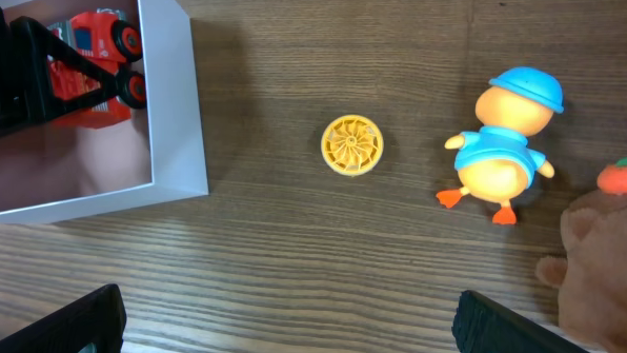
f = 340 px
Would the blue hat @ x=528, y=82 survive a crop that discards everything to the left of the gripper?
(A) yes
(B) no
-> (A) yes
After applying np.flipud to the image, which would appear higher, the duck @ x=520, y=103 or the plush toy @ x=591, y=276?
(A) the plush toy
(B) the duck
-> (A) the plush toy
If the blue hat @ x=528, y=82 were mistakenly moved to exactly where the yellow disc @ x=351, y=137 is, would it shift to the left or right?
(A) left
(B) right
-> (A) left
If this photo were rotated 90 degrees clockwise, would the yellow disc @ x=351, y=137 end up below or above the plush toy @ x=591, y=276?
(A) below
(B) above
-> (B) above
